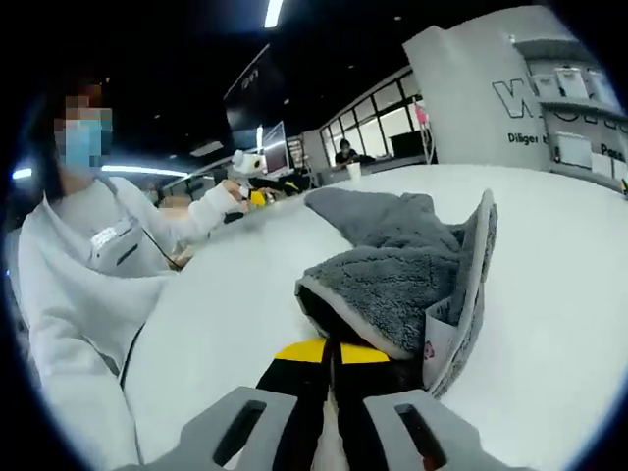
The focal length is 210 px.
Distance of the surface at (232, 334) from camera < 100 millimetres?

no

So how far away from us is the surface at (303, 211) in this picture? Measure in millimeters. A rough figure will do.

593 millimetres

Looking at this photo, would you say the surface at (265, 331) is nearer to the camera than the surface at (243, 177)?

yes

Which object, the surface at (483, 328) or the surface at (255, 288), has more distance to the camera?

the surface at (255, 288)

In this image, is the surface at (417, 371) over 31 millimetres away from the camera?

yes

